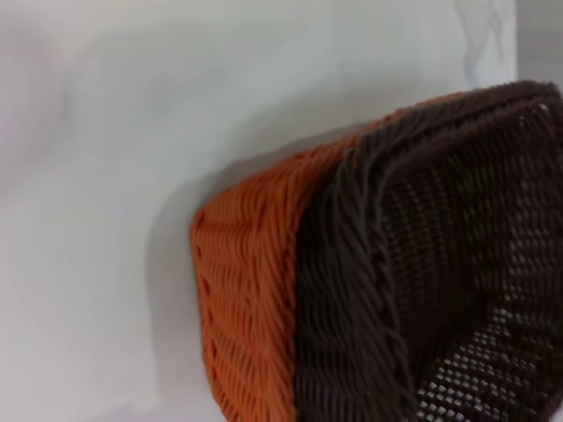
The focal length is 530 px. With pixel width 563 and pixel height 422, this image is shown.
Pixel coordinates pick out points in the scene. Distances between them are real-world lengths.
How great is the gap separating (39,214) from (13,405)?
9.0 cm

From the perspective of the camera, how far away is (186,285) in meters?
0.316

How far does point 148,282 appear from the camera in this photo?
0.975 feet

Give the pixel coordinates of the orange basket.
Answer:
(251, 291)

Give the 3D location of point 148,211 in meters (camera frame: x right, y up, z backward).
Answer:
(-0.075, 0.000, -0.288)

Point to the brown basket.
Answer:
(440, 265)

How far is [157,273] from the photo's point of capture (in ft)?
0.987

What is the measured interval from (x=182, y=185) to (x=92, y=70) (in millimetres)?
78

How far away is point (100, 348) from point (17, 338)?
4.6cm

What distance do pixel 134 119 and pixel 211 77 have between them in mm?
54

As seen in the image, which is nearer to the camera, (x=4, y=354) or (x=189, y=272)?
(x=4, y=354)

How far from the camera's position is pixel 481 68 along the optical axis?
0.546 meters

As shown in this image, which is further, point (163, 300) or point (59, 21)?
point (163, 300)

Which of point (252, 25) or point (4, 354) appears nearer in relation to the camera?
point (4, 354)

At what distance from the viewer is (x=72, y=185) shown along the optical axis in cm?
25.3

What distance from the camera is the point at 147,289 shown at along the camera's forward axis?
0.977 feet

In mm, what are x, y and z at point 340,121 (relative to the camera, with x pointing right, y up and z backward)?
(39, 67, -391)

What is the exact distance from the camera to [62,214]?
25.3 cm

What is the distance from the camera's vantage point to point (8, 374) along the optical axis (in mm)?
246
